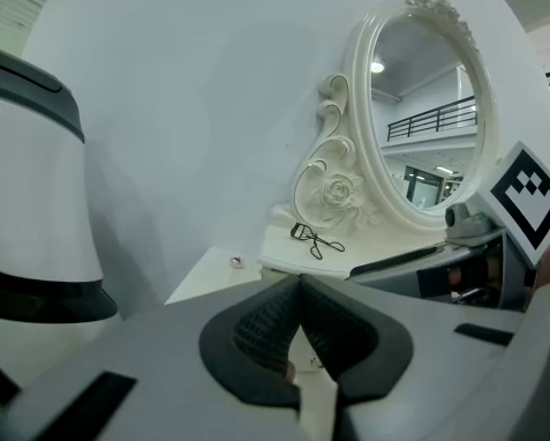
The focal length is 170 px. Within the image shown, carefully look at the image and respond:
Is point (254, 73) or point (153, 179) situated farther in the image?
point (153, 179)

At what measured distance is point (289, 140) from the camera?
33.5 cm

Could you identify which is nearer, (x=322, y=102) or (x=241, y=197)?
(x=322, y=102)

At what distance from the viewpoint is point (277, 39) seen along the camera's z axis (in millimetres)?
260

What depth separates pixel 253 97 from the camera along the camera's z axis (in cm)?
31.0

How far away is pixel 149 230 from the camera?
1.373 ft

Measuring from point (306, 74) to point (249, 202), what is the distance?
30.5 cm

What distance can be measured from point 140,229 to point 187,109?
0.327 m

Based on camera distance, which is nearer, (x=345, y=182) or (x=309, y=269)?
(x=309, y=269)

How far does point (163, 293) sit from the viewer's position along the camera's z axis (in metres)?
0.480

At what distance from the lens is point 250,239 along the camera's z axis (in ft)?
1.335

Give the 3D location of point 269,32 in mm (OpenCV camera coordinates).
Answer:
(-28, -405, 254)

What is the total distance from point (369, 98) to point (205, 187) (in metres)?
0.394

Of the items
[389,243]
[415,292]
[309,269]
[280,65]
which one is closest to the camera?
[415,292]

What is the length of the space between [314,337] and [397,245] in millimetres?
382

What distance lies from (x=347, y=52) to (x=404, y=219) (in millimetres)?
395

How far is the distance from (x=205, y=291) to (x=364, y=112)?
43.1cm

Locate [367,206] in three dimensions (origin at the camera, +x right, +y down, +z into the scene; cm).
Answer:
(19.6, -2.7, 34.0)

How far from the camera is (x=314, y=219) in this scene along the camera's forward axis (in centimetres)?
34.9

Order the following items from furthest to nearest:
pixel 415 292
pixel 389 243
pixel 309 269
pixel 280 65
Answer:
pixel 389 243 > pixel 280 65 > pixel 309 269 > pixel 415 292

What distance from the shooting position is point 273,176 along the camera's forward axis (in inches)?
14.19

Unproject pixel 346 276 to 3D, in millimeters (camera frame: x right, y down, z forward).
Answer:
(98, 81, 232)

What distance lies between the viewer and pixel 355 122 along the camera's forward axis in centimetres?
27.7
